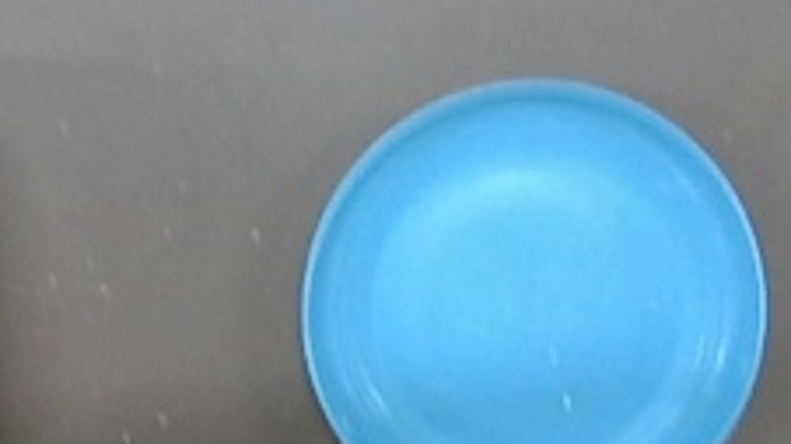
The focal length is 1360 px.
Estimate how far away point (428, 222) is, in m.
0.597
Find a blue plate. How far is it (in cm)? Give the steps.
Position in the image: (530, 288)
Edges: (306, 311), (764, 311)
Size in pixels = 764 - 306 = 458 px
Physical size ≈ 19.8 cm
Distance from the camera = focal length × physical size / size in pixels = 1360 × 19.8 / 458 = 58.8 cm
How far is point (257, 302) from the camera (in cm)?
61.1
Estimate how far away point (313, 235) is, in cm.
60.7
